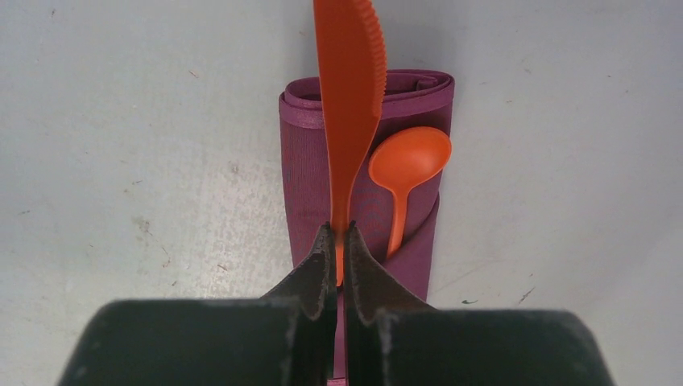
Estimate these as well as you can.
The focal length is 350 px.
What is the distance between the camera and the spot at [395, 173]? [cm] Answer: About 17 centimeters
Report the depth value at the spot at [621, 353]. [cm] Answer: About 34 centimeters
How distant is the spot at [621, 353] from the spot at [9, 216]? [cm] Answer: About 50 centimeters
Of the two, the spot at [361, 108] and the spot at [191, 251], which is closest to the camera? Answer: The spot at [361, 108]
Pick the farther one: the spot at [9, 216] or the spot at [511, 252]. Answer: The spot at [511, 252]
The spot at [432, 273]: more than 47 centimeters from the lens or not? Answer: No
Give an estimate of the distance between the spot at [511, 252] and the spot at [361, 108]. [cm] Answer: About 20 centimeters
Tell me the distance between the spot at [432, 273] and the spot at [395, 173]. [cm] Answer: About 11 centimeters
